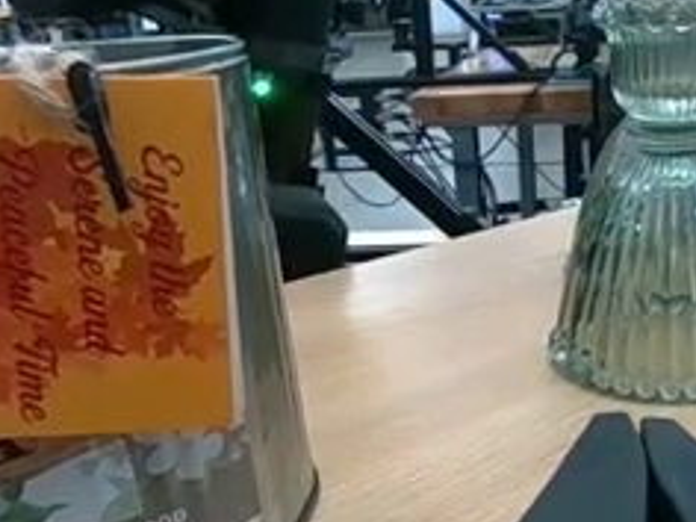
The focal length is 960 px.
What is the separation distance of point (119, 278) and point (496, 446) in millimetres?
103

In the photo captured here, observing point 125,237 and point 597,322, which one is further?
point 597,322

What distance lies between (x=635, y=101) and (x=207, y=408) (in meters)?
0.139

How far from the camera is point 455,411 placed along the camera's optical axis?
0.762ft

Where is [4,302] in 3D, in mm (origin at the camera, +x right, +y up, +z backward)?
(-45, -6, -140)

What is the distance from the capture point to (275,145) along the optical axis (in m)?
0.428

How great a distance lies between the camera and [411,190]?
2.593 feet

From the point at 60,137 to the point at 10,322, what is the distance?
0.086 feet

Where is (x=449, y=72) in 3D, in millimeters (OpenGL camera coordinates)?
(242, 435, -2245)

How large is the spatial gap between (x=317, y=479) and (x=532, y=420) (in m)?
0.052

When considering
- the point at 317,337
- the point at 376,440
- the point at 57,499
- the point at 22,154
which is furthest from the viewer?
the point at 317,337

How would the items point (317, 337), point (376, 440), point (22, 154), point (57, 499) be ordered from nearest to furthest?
point (22, 154), point (57, 499), point (376, 440), point (317, 337)

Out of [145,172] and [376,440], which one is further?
[376,440]

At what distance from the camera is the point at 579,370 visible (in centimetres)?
23.6

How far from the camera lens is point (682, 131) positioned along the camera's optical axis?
0.227 meters

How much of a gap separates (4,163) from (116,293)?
0.070 ft

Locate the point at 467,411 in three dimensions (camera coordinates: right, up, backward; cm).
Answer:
(2.9, -3.7, -23.1)

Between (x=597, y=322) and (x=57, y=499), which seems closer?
(x=57, y=499)

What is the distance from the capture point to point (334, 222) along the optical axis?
1.274ft

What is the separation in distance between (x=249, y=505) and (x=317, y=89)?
279 mm

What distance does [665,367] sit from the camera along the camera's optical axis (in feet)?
0.729

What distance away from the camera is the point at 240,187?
0.150m

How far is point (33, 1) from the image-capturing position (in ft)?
1.278
